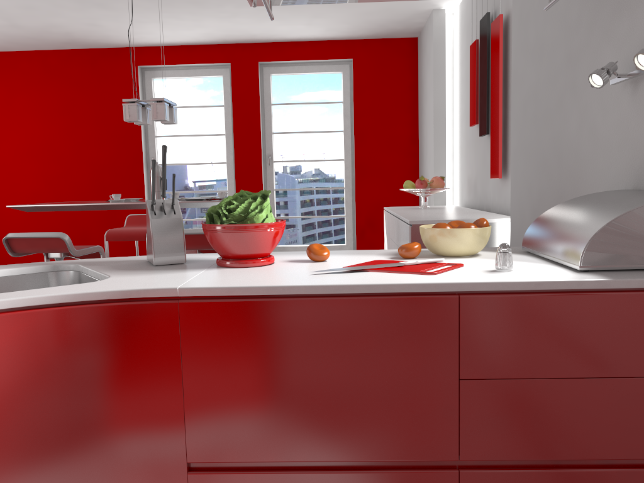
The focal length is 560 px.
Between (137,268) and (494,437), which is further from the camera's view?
(137,268)

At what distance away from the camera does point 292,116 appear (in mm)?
6101

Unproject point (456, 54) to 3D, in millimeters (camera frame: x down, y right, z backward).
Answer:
(-1660, 1197, -4948)

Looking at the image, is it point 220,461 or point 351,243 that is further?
point 351,243

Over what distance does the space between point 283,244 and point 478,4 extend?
10.5 ft

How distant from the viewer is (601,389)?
119cm

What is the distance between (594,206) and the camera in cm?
142

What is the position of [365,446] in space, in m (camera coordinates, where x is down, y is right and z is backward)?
(0.45, 0.09, -1.22)

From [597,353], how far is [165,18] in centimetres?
484

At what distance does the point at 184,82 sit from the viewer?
6.10 metres

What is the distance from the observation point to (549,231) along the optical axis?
4.88 ft

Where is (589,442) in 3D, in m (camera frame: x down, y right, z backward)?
(0.43, 0.58, -1.20)

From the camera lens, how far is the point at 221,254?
1.48 m

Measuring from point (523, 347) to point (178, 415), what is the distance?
0.76 metres

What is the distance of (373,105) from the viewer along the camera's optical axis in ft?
19.5

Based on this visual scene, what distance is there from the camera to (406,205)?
6035 mm

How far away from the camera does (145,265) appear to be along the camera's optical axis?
1561 millimetres

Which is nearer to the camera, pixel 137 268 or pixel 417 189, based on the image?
pixel 137 268

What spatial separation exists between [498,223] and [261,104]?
12.1 feet

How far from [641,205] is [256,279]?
0.87 metres

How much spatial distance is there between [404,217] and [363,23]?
2.72 metres

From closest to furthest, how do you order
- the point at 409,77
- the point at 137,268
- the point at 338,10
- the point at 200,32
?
1. the point at 137,268
2. the point at 338,10
3. the point at 200,32
4. the point at 409,77

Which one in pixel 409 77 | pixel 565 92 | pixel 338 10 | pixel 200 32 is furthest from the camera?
pixel 409 77
